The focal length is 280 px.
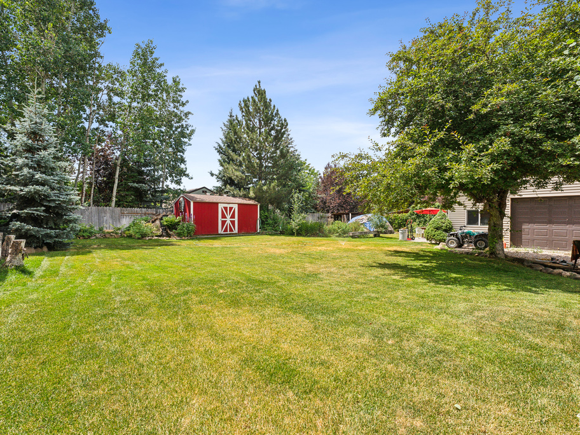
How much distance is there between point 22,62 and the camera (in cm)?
1499

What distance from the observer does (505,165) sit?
21.4 feet

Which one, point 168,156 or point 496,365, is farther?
point 168,156

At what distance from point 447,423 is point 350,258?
278 inches

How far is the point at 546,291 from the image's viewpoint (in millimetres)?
5404

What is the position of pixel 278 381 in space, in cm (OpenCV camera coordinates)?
(-10, 137, 231)

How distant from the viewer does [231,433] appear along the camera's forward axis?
1.76 meters

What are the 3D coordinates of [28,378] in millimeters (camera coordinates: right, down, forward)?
(-2184, 1344, 2206)

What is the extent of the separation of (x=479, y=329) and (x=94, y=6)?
27.7 metres

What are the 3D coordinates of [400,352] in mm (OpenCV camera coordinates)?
(1121, 1369, 2849)

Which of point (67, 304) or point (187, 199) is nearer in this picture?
point (67, 304)

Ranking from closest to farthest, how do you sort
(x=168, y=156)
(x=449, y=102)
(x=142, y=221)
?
(x=449, y=102)
(x=142, y=221)
(x=168, y=156)

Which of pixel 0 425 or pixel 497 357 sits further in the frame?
pixel 497 357

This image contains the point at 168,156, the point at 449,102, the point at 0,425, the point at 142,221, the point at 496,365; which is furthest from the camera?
the point at 168,156

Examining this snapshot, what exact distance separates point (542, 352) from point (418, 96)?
6.73 meters

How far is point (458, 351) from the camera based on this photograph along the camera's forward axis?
9.51 feet

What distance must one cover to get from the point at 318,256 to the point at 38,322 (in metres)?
7.13

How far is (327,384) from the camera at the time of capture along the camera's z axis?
89.9 inches

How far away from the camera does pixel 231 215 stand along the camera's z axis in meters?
19.1

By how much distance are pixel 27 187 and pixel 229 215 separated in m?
11.2

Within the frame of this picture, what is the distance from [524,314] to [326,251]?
6733mm

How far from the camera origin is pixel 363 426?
1.84 m

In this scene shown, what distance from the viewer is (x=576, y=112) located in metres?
6.12
